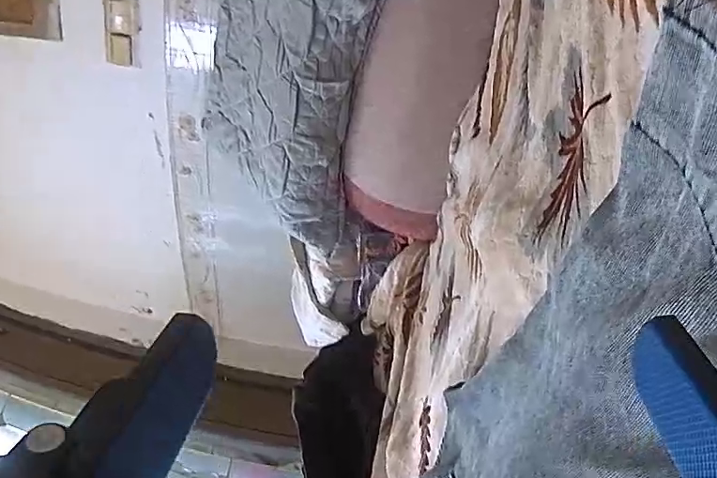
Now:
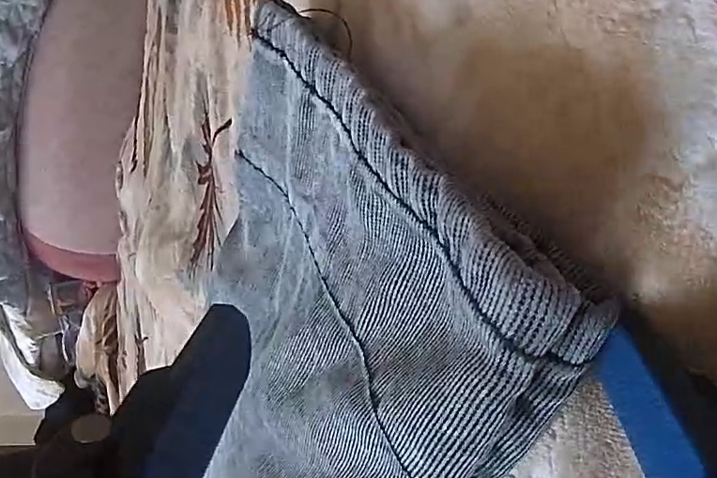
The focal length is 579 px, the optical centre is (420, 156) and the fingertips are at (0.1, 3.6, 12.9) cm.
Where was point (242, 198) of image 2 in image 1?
[625, 169]
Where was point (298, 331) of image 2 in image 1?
[677, 299]
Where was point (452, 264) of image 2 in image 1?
out of view
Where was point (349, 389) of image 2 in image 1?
out of view
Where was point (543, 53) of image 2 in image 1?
out of view
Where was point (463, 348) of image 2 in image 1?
out of view
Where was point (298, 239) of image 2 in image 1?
[690, 212]
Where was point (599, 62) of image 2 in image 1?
out of view
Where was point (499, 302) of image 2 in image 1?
out of view
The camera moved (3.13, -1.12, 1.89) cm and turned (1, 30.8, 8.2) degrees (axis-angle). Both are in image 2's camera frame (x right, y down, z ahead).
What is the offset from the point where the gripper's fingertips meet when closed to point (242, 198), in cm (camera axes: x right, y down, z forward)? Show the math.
Same point in image 1: (625, 169)
Lens distortion: too large to triangulate
Estimated depth: about 24.9 cm
Right of the camera: about -7.9 cm
Down from the camera: about 1.9 cm
Offset = (right, down, depth) - fingertips = (-7.9, 1.9, 24.9) - (0.1, 3.6, 12.9) = (-8.0, -1.7, 12.0) cm
If I closed now, would that point be between the fingertips? no
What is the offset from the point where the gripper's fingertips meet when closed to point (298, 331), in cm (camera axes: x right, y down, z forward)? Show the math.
Same point in image 1: (677, 299)
Lens distortion: too large to triangulate
Estimated depth: about 18.2 cm
Right of the camera: about -4.0 cm
Down from the camera: about 5.7 cm
Offset = (right, down, depth) - fingertips = (-4.0, 5.7, 18.2) - (0.1, 3.6, 12.9) = (-4.1, 2.1, 5.3) cm
If I closed now, would that point be between the fingertips? no
